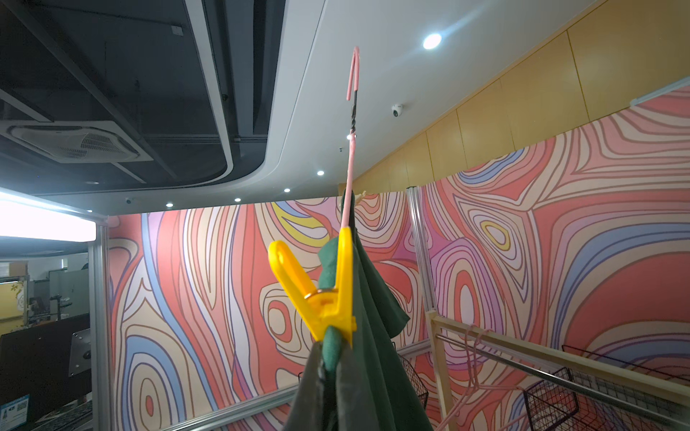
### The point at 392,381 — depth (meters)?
0.090 meters

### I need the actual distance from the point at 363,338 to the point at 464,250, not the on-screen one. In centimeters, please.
83.7 centimeters

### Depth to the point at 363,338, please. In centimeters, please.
8.6 centimeters

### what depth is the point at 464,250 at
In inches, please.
31.6 inches

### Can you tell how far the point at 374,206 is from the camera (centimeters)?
92.5 centimeters

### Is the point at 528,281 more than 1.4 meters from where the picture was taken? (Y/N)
N

